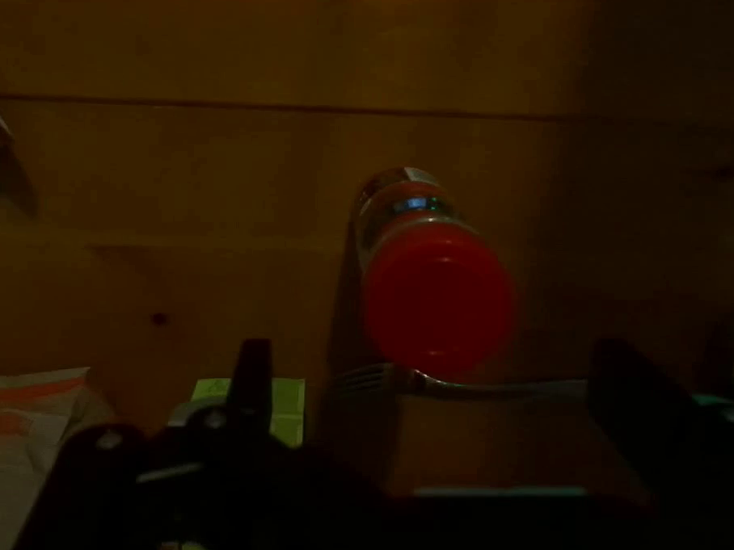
Question: Could you check if pixel (x=233, y=170) is closer to the camera than 200 mm?
Options: Yes | No
Answer: No

Question: Could you check if the bottle @ (x=402, y=200) is closer to the camera than 420 mm?
Options: Yes | No
Answer: Yes

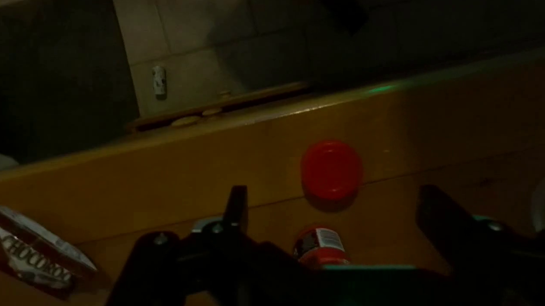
Question: Could you check if the bottle @ (x=320, y=247) is closer to the camera than 400 mm?
Options: No | Yes
Answer: Yes

Question: Could you check if pixel (x=267, y=120) is closer to the camera than 400 mm?
Options: Yes | No
Answer: Yes

